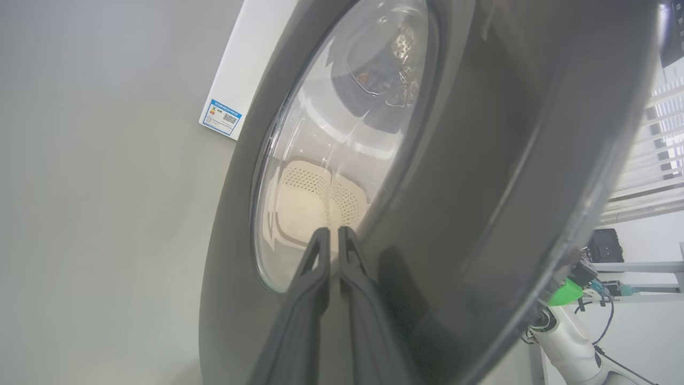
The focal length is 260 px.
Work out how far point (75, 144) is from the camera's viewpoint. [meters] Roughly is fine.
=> Close to 0.50 m.
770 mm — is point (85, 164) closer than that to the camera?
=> Yes.
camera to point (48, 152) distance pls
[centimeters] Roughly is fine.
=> Looks like 47 cm.
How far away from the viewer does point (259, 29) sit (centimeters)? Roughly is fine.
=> 40 cm or so.
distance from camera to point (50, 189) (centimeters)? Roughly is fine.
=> Somewhere near 45 cm.
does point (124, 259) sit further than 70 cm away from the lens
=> No.
